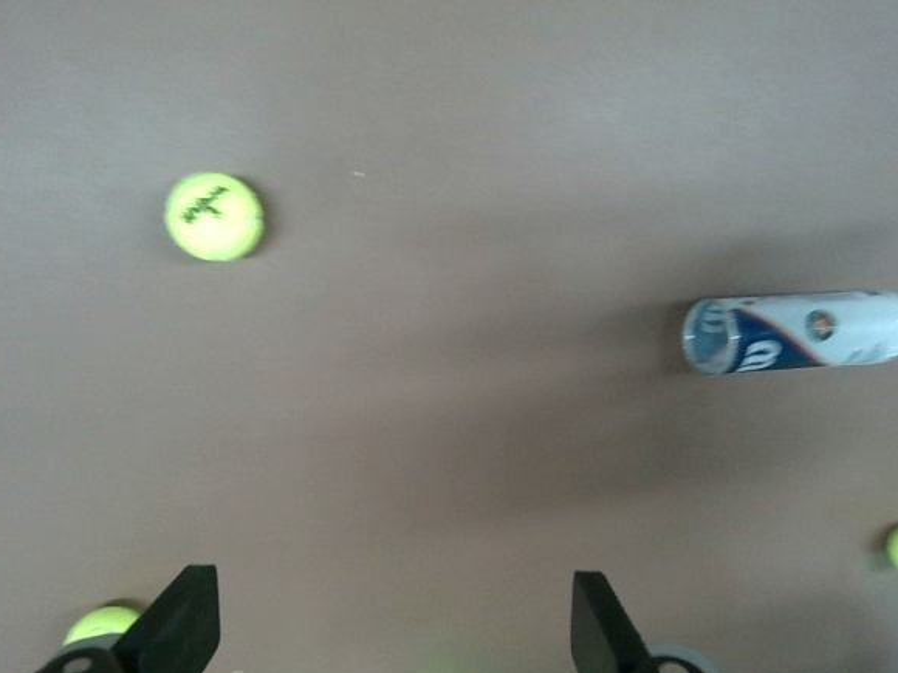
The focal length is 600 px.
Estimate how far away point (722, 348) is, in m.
0.541
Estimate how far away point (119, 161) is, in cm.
48.1
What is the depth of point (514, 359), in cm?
58.9
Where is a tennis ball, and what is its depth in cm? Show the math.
Pixel: (214, 215)
Opposite edges: (164, 217), (262, 217)
Size in pixels = 262 - 164 = 98 px
Real size ~ 7.2 cm
Depth = focal length * real size / size in pixels = 600 * 7.2 / 98 = 44.1 cm
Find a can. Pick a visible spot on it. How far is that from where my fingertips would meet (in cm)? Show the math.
Where the fingertips would meet: at (396, 604), depth ~ 16.4 cm
Can: at (839, 328), depth ~ 53.8 cm
Forward = object depth - fingertip depth = 53.8 - 16.4 = 37.4 cm
Right of the fingertips ~ 37.7 cm
Down from the fingertips ~ -10.7 cm
Distance = sqrt(forward**2 + right**2 + down**2) = sqrt(37.4**2 + 37.7**2 + (-10.7)**2) = 54.2 cm
